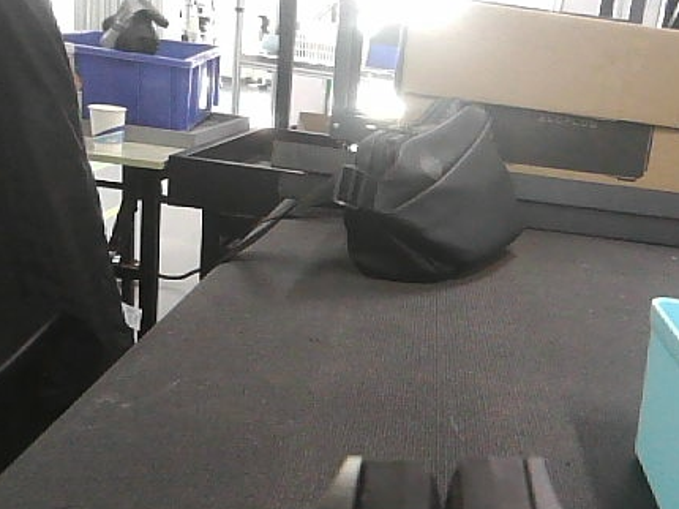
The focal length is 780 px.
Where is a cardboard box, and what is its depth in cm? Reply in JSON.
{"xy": [567, 82], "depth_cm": 124.8}
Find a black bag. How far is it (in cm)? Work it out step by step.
Position in the image: (427, 198)
Edges: (399, 129), (451, 277)
Span in pixels = √((451 − 399)² + (277 − 129)²) = 157 px
Physical span ≈ 17.7 cm
Distance = focal length × physical span ÷ span in pixels = 780 × 17.7 ÷ 157 = 87.9 cm
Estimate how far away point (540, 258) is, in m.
1.01
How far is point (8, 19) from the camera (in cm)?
84.0
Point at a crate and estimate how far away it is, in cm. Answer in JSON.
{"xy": [147, 76], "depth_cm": 188.3}
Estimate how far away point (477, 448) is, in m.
0.47
